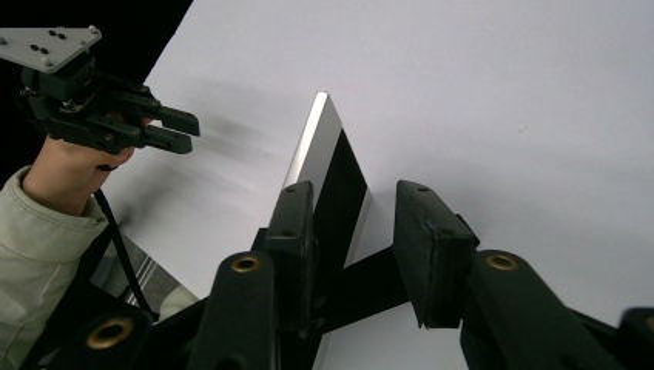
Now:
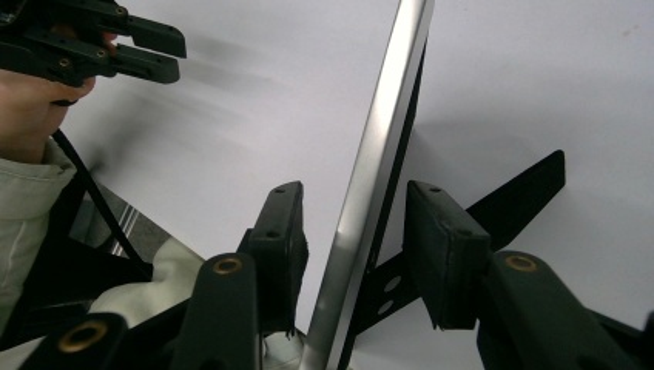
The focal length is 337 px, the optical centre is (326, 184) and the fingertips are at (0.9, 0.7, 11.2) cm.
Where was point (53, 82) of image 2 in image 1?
[99, 151]
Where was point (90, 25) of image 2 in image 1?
[133, 113]
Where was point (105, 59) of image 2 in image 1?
[138, 135]
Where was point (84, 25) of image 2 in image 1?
[129, 113]
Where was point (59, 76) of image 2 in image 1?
[103, 146]
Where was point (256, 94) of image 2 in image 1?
[257, 166]
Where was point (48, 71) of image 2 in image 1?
[97, 143]
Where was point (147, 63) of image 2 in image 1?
[167, 139]
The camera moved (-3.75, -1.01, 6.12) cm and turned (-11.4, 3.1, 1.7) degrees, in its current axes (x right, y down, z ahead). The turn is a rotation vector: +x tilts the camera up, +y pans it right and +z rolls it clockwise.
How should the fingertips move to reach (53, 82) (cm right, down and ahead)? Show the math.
In image 1: (99, 151)
Lens distortion: small
Corrected for the turn = (99, 151) rotated by (11.4, -3.1, -1.7) degrees = (60, 86)
Disparity in x = 60 - 53 = 7 px, too small to triangulate
Estimated depth ~ 24.8 cm
Right of the camera ~ -20.4 cm
Down from the camera ~ -7.6 cm
Offset = (right, down, depth) - fingertips = (-20.4, -7.6, 24.8) - (0.9, 0.7, 11.2) = (-21.3, -8.3, 13.6) cm
Between the fingers? no
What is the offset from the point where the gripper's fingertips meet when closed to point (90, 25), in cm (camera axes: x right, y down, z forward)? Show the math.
In image 1: (133, 113)
Lens distortion: small, but the parallax is too slight for a reliable depth
Estimated depth ~ 25.2 cm
Right of the camera ~ -17.9 cm
Down from the camera ~ -12.1 cm
Offset = (right, down, depth) - fingertips = (-17.9, -12.1, 25.2) - (0.9, 0.7, 11.2) = (-18.8, -12.8, 14.0) cm
Between the fingers? no
